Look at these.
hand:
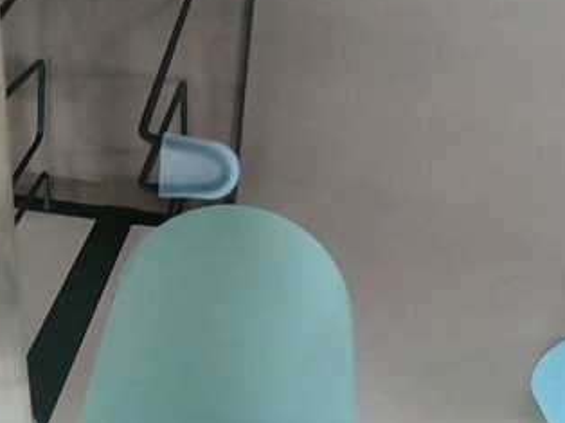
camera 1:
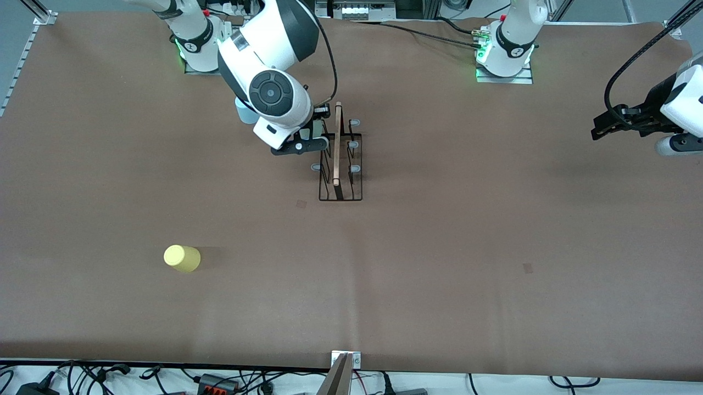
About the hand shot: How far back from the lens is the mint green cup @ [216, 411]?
13.0cm

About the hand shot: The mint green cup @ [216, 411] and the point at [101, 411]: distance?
2.6cm

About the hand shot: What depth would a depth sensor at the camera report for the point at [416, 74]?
35.5cm

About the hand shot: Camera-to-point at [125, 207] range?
40.0cm

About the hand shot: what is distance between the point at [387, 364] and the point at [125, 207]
19.7cm

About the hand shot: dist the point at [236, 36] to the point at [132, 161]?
9.2cm

